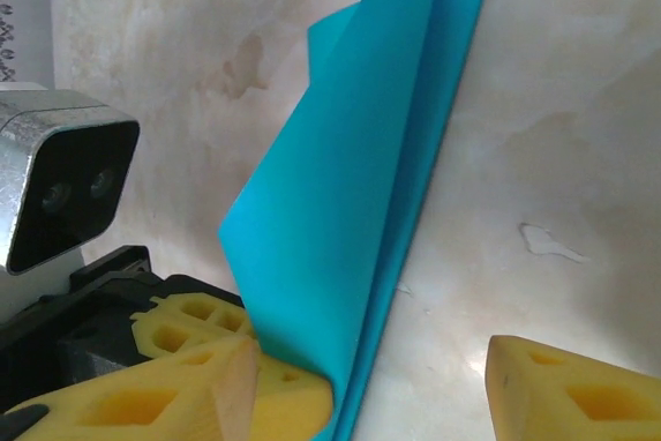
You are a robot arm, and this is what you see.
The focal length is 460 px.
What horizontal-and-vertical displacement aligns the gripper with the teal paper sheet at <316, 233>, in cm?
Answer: Jog 1.4 cm to the left and 0.9 cm up.
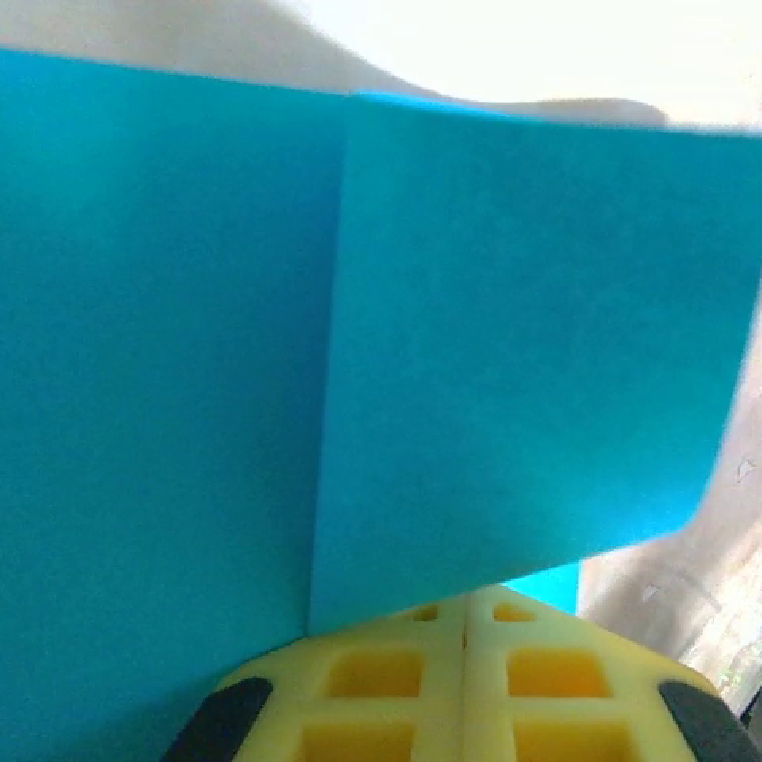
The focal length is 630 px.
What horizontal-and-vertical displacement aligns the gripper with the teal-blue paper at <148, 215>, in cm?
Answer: Jog 2.6 cm to the left and 6.2 cm up.
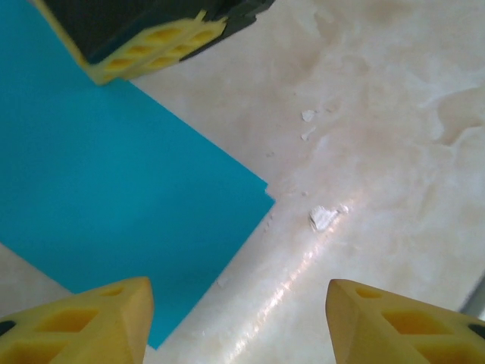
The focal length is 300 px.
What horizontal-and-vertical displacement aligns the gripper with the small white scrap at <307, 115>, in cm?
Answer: Jog 3.8 cm to the right and 3.3 cm up.
